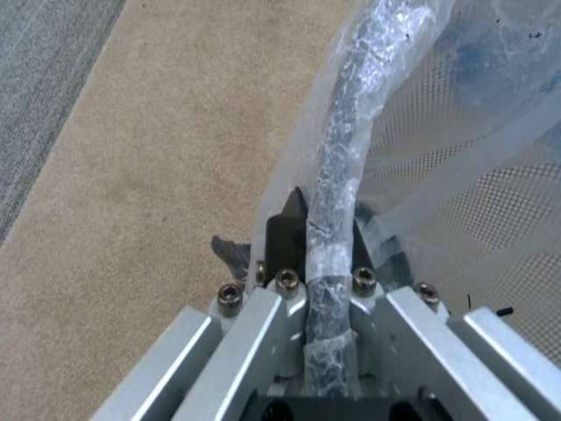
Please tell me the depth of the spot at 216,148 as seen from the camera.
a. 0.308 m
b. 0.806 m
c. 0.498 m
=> c.
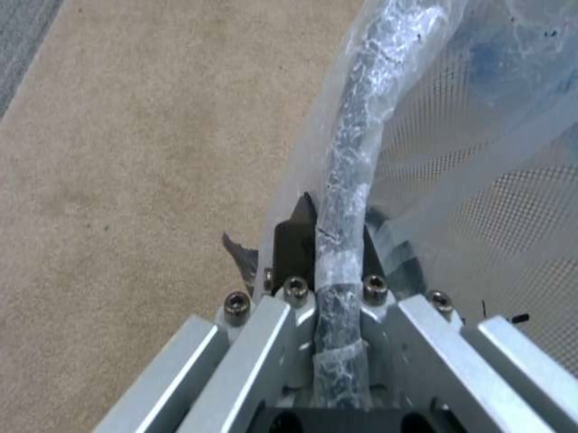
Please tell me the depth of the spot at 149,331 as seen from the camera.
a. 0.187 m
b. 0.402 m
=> b.
